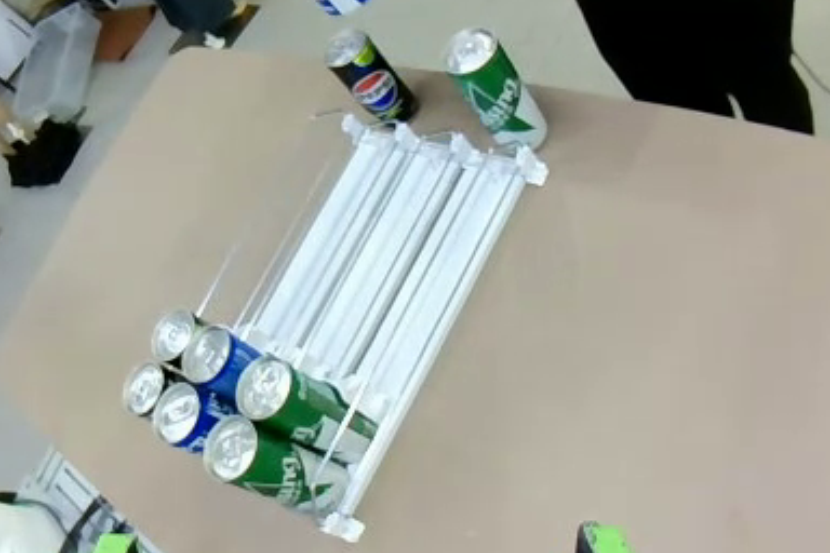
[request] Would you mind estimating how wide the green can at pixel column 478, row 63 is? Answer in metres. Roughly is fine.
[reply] 0.05 m
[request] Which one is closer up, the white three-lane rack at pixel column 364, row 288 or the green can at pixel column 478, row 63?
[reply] the green can
